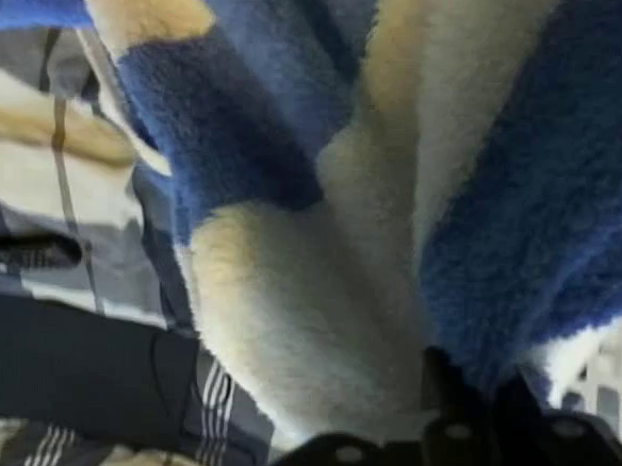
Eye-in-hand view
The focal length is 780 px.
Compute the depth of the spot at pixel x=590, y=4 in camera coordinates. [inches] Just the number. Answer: 5.0
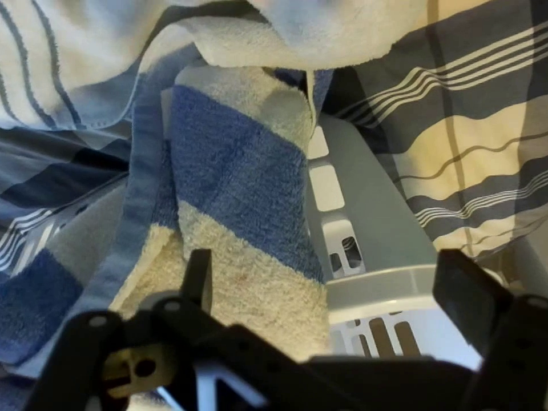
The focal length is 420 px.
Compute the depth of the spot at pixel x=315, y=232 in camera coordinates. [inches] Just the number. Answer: 12.8
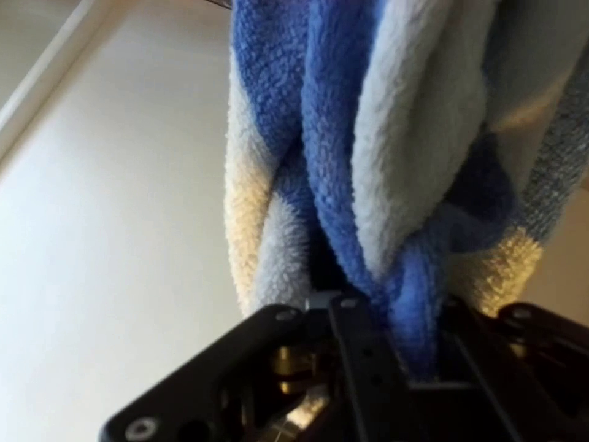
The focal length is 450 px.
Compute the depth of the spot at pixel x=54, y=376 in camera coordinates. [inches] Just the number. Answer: 40.8
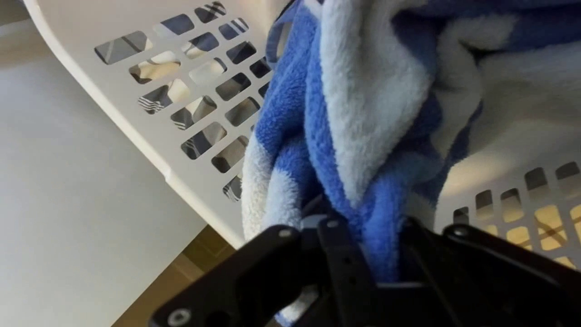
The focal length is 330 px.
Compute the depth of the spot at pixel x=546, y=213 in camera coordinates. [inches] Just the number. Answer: 16.4
